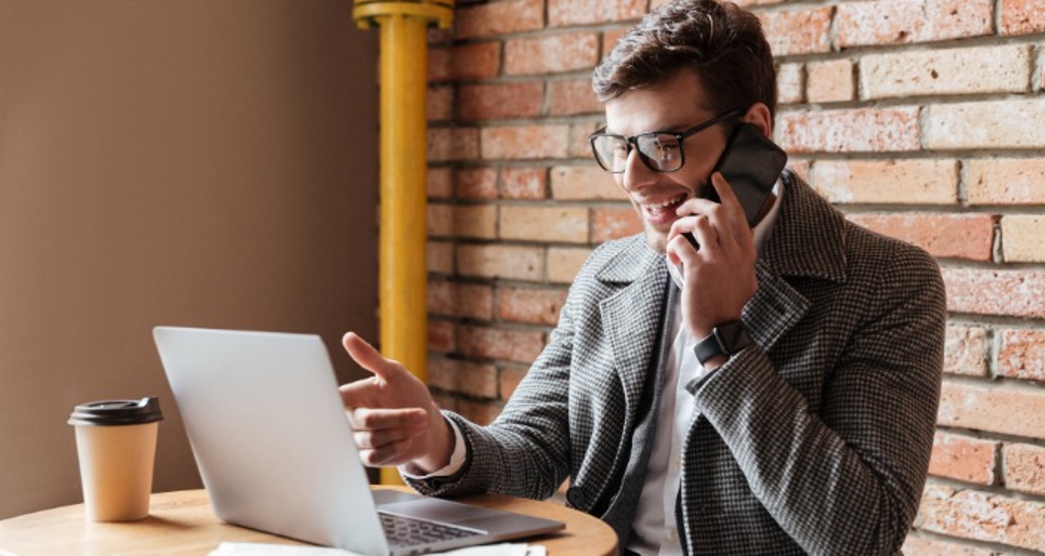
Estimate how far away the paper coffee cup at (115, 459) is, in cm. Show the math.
Edges: (115, 400), (115, 522)
Physical size ≈ 14.5 cm
Apparent size = 522 - 400 = 122 px
Focal length ≈ 1320 px
Depth = focal length · physical size / apparent size = 1320 · 14.5 / 122 = 156.9 cm
